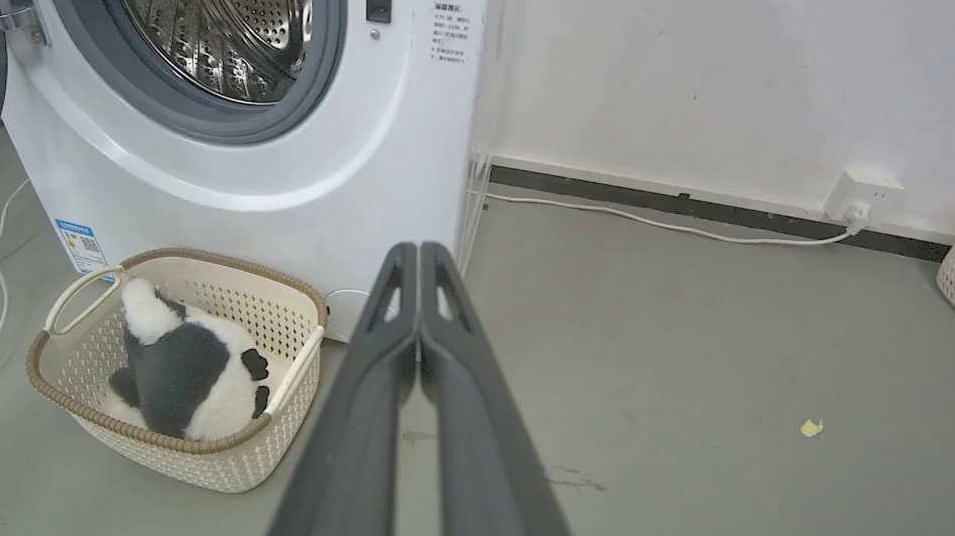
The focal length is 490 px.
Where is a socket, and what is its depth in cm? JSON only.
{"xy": [870, 189], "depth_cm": 84.8}
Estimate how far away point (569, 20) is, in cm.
85.8
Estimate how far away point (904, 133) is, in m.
0.815
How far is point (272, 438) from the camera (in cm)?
50.8
